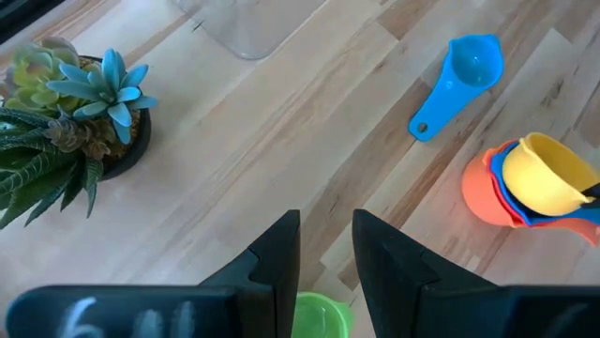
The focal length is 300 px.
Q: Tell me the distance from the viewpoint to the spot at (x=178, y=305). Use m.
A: 0.035m
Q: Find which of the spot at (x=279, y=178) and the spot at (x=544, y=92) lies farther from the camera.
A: the spot at (x=544, y=92)
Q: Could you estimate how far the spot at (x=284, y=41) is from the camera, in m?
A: 0.332m
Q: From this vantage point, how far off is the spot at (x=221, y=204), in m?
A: 0.289m
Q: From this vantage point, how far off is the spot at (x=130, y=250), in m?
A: 0.270m
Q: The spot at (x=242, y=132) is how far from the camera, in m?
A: 0.306m
